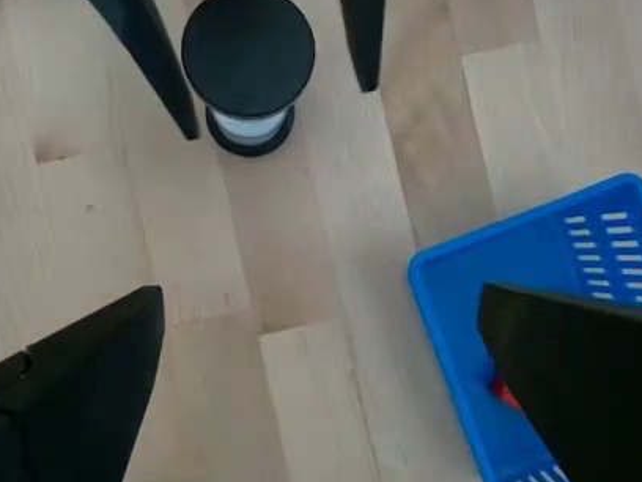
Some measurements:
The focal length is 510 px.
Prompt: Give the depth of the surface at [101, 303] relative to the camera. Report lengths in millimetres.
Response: The camera is 263 millimetres from the surface at [101, 303].

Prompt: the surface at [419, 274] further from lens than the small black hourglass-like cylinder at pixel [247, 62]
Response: Yes

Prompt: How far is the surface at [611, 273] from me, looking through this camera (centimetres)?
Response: It's 26.9 centimetres away.

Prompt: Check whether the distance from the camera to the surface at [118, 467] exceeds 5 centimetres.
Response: Yes

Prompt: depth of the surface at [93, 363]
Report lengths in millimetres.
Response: 74 millimetres from the camera.

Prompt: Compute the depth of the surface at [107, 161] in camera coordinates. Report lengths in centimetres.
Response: About 26.1 centimetres from the camera.

